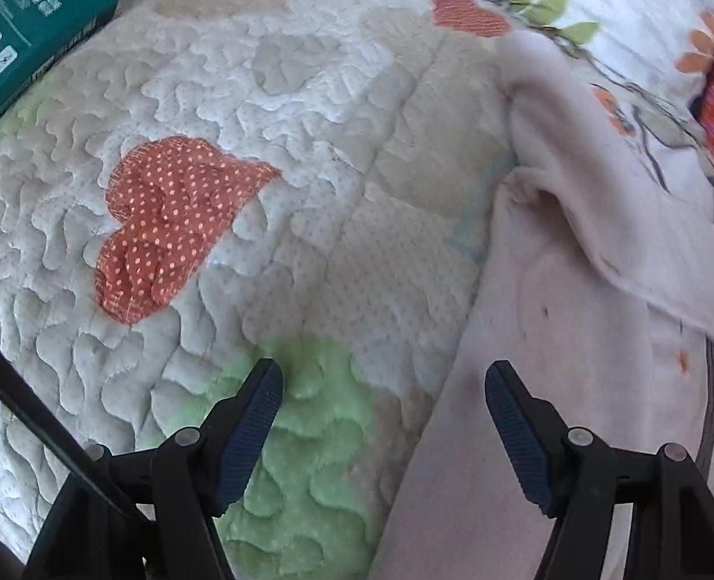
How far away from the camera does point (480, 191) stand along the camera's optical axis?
0.177 m

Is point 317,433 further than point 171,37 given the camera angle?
No

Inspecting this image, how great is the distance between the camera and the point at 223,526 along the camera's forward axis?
3.84 inches

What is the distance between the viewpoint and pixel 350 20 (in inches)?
8.11

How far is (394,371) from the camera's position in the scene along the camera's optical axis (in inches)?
5.08

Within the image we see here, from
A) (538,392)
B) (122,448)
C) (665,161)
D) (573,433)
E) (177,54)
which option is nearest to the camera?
(573,433)

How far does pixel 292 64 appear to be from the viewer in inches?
7.04

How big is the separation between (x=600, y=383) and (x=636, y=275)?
61 millimetres

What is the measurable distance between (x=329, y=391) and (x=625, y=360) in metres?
0.162

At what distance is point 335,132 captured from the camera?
6.49 inches

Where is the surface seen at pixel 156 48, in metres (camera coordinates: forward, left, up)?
(0.160, 0.134, 0.151)

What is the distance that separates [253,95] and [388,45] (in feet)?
0.354

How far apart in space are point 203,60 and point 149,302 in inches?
5.91

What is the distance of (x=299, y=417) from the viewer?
116mm

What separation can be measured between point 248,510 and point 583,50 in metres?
0.465

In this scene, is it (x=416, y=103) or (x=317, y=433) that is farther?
(x=416, y=103)

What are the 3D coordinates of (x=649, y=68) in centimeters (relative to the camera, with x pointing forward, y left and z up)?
(23.9, -33.3, 25.3)

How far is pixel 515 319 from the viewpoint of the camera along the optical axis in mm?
150

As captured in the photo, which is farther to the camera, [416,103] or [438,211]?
[416,103]

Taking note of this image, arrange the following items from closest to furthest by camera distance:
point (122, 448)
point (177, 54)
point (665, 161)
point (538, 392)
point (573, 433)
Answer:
point (573, 433) < point (122, 448) < point (538, 392) < point (177, 54) < point (665, 161)

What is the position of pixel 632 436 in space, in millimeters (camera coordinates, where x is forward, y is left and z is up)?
(130, -140, -79)

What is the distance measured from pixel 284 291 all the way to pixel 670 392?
231 mm

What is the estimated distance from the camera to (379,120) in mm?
175
